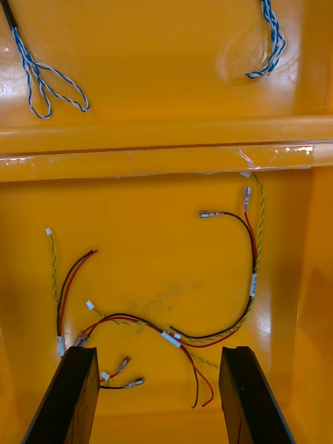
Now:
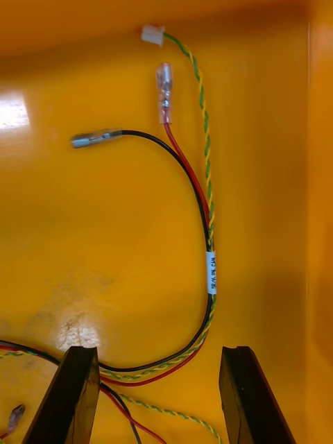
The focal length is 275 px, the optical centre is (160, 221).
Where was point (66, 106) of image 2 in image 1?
[198, 198]
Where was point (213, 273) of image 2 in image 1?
[254, 285]
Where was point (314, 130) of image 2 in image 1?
[311, 221]
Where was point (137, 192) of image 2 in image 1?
[223, 241]
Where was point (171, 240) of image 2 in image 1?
[235, 266]
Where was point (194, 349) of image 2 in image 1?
[237, 327]
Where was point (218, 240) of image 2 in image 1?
[259, 268]
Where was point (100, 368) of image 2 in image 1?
[182, 336]
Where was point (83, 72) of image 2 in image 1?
[210, 184]
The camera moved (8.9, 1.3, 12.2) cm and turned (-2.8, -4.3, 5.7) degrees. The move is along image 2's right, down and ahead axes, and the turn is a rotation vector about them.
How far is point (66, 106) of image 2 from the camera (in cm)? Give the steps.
In image 1: (198, 198)
Lens distortion: small
Corrected for the turn = (198, 198) rotated by (2.8, 4.3, -5.7) degrees = (216, 179)
Disparity in x = 216 − 66 = 150 px
Pixels from centre = 216 − 160 = 56 px
Depth = (focal length × move right − pixels from centre × move ahead) / disparity = (275 × 8.9 − 56 × 12.2) / 150 = (2447.5 − 683.2) / 150 = 1764.3 / 150 = 11.8 cm
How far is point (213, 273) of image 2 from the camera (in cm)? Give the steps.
In image 1: (254, 285)
Lens distortion: small
Corrected for the turn = (254, 285) rotated by (2.8, 4.3, -5.7) degrees = (282, 262)
Disparity in x = 282 − 213 = 69 px
Pixels from centre = 282 − 160 = 122 px
Depth = (focal length × move right − pixels from centre × move ahead) / disparity = (275 × 8.9 − 122 × 12.2) / 69 = (2447.5 − 1488.4) / 69 = 959.1 / 69 = 13.9 cm
